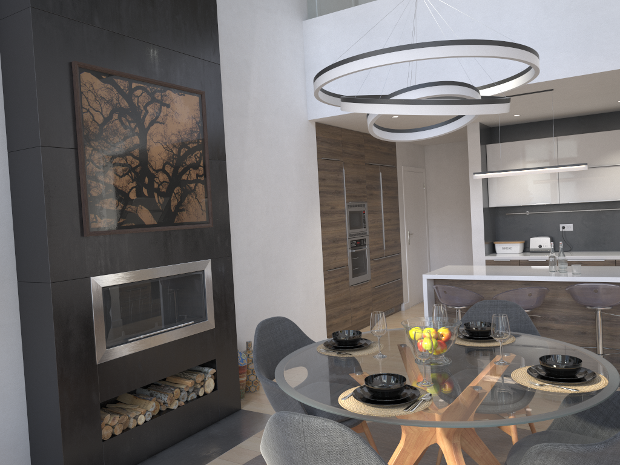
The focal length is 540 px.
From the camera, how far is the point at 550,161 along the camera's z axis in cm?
644

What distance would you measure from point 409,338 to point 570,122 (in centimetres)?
526

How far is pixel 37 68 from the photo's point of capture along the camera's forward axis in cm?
286

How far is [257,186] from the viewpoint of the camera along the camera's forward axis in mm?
4981

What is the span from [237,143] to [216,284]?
1.40 metres

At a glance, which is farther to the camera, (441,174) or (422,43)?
(441,174)

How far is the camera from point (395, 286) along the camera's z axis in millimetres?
7629

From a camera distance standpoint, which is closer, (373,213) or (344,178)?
(344,178)

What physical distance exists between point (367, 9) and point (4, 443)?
4699 millimetres

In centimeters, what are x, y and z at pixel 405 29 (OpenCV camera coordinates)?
(92, -194, 513)

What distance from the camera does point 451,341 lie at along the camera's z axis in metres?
2.43

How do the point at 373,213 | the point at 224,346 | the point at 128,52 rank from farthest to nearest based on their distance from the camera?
the point at 373,213 → the point at 224,346 → the point at 128,52

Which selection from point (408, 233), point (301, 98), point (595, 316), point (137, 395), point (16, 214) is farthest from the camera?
point (408, 233)

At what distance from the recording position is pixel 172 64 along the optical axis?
12.1ft

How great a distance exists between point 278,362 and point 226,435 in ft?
3.22

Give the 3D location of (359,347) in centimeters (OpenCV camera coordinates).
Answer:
(26, 59, 276)

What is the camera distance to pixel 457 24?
4870 millimetres

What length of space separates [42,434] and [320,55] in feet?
14.1

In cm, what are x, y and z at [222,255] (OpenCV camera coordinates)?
(-66, 17, 406)

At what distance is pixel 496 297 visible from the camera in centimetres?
466

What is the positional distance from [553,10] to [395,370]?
11.8ft

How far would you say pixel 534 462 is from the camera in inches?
77.8

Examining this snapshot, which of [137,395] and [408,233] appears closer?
[137,395]
